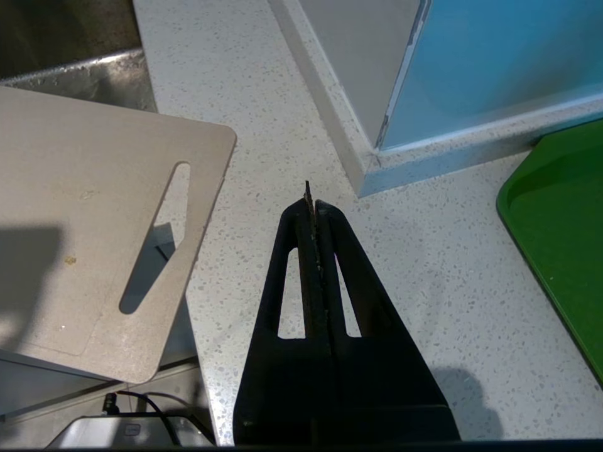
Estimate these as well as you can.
Operator: What's the z-distance of the surface at (272, 197) from the camera, in centimetres?
Robot: The z-distance from the camera to the surface at (272, 197) is 38 cm.
Operator: The surface at (360, 75) or the surface at (69, 49): which one is farther away from the camera?
Robot: Comparing how far the surface at (360, 75) and the surface at (69, 49) are from the camera, the farther is the surface at (69, 49).
Operator: What's the distance from my viewpoint to the surface at (446, 272), in centimetres?
Robot: The camera sees the surface at (446, 272) at a depth of 36 cm.
